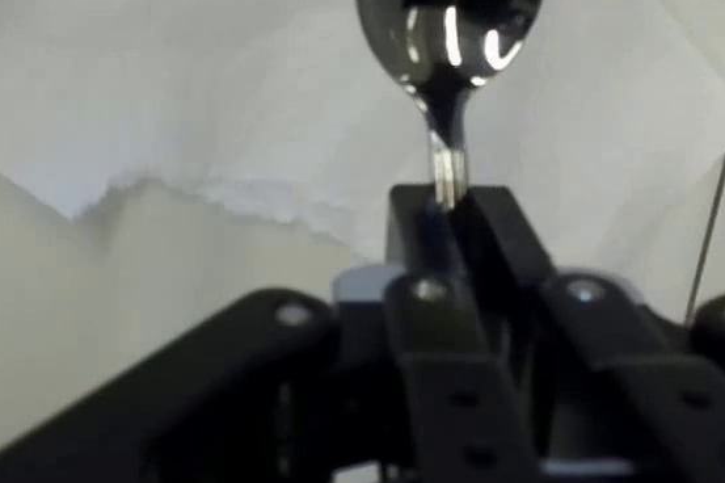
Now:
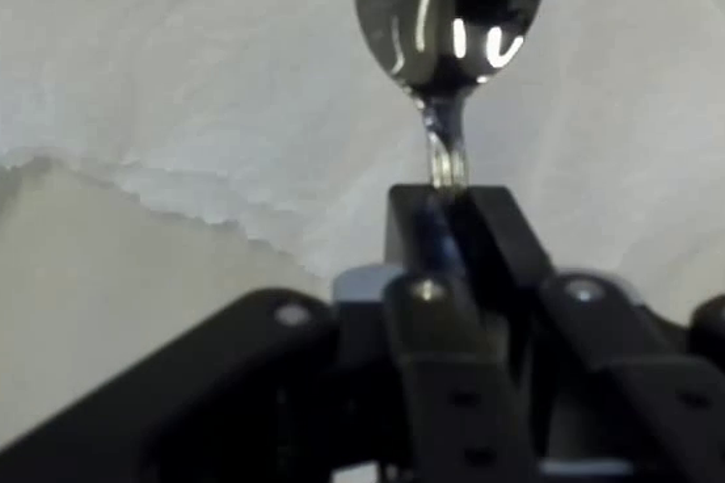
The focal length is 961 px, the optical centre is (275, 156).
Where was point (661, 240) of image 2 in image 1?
[639, 205]
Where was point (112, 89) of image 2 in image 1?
[197, 116]
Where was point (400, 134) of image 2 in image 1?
[427, 134]
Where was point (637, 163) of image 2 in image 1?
[615, 142]
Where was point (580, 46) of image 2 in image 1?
[561, 50]
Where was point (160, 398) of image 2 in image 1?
on the gripper
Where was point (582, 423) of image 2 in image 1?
on the gripper
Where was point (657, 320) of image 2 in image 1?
on the gripper
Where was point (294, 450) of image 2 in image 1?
on the gripper
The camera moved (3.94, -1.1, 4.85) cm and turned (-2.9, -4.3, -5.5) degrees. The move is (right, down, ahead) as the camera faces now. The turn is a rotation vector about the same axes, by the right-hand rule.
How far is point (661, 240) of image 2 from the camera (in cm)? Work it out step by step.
Same point in image 1: (639, 205)
Lens distortion: small
Corrected for the turn = (639, 205) rotated by (2.9, 4.3, 5.5) degrees = (719, 196)
Shift in x = 719 - 661 = 58 px
Pixels from centre = 719 - 275 = 444 px
Depth = (focal length * move right - pixels from centre * move ahead) / shift = (961 * 3.94 - 444 * 4.85) / 58 = (3786.34 - 2153.4) / 58 = 1632.94 / 58 = 28.2 cm
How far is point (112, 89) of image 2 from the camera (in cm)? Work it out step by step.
Same point in image 1: (197, 116)
Lens distortion: small
Corrected for the turn = (197, 116) rotated by (2.9, 4.3, 5.5) degrees = (276, 64)
Shift in x = 276 - 112 = 164 px
Pixels from centre = 276 - 275 = 1 px
Depth = (focal length * move right - pixels from centre * move ahead) / shift = (961 * 3.94 - 1 * 4.85) / 164 = (3786.34 - 4.85) / 164 = 3781.49 / 164 = 23.1 cm
